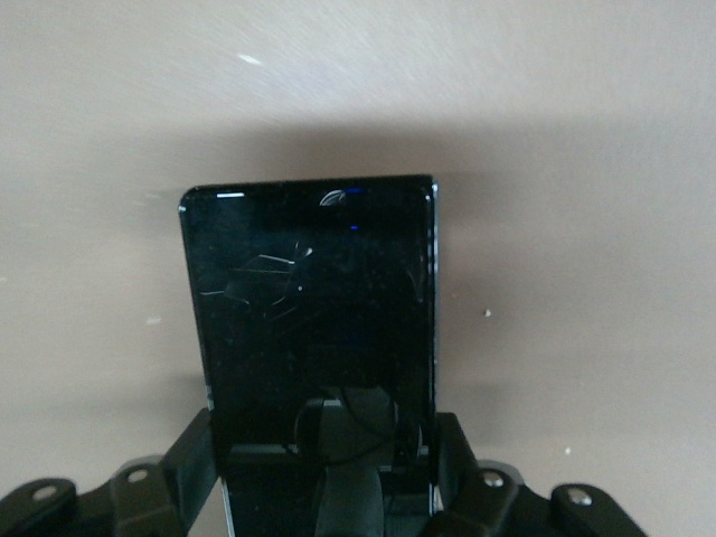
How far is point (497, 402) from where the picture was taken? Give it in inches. 6.3 inches
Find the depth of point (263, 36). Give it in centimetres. 12.3 centimetres
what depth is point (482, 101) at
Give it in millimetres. 127 millimetres
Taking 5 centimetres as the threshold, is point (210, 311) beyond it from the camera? yes
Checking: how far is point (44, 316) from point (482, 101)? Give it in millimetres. 165 millimetres
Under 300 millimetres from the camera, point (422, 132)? yes
